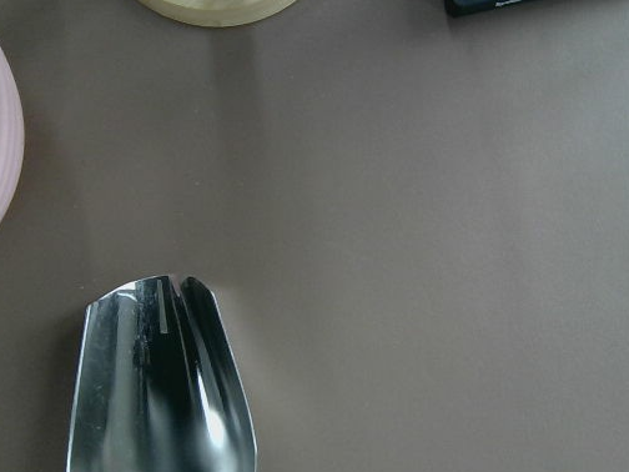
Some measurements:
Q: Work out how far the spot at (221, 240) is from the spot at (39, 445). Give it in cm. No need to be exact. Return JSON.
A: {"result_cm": 16}
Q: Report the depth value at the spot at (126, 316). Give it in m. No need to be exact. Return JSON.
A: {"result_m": 0.33}
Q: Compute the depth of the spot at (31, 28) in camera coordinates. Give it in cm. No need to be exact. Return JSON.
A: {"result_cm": 35}
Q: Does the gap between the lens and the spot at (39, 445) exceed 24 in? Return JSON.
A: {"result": false}
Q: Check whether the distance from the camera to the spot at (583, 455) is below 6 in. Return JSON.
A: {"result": false}
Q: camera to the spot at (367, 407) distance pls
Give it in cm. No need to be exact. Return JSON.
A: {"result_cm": 33}
